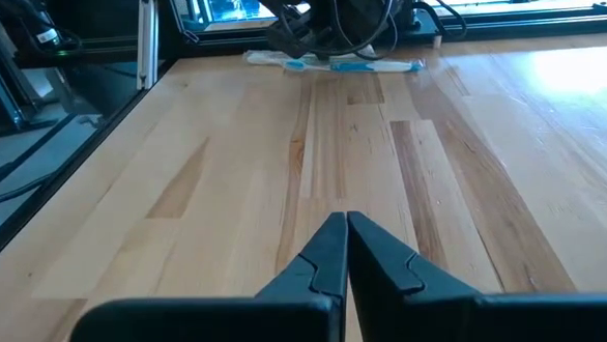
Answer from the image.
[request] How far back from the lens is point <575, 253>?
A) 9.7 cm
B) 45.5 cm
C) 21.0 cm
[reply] C
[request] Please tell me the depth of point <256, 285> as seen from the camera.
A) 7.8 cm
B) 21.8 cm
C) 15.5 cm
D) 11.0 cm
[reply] B
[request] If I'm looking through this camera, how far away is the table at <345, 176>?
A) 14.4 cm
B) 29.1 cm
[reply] B
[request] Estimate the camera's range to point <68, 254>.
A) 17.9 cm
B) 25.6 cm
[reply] B
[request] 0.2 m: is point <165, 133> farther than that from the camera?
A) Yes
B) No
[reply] A
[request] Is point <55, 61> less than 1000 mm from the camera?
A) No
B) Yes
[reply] B
